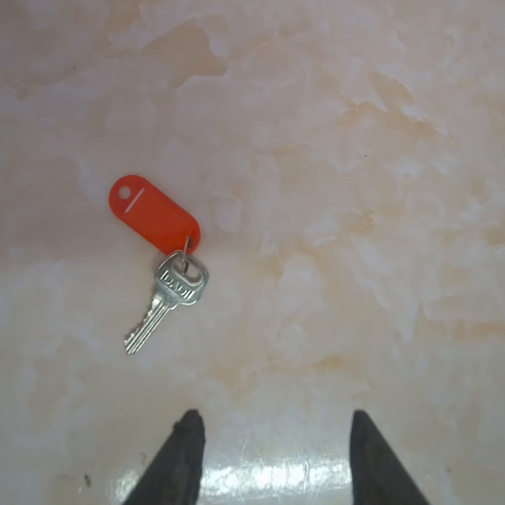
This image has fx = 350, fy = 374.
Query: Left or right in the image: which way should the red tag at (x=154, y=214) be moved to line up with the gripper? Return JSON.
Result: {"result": "right"}
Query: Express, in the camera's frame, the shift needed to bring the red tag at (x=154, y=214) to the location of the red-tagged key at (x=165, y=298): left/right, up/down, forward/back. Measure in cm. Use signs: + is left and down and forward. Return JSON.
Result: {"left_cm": -0.4, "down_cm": 3.9, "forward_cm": 0.4}
